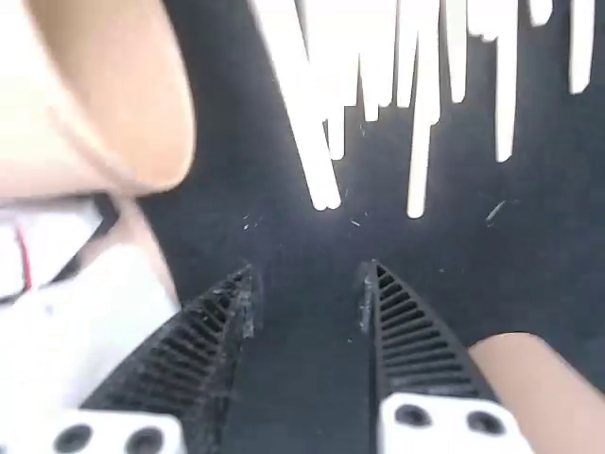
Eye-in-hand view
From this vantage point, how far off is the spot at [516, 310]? 203 mm
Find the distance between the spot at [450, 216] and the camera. 177 mm
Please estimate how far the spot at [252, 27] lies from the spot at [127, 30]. 39 mm
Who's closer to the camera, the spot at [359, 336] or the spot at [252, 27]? The spot at [252, 27]
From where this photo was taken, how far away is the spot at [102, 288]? 164 mm
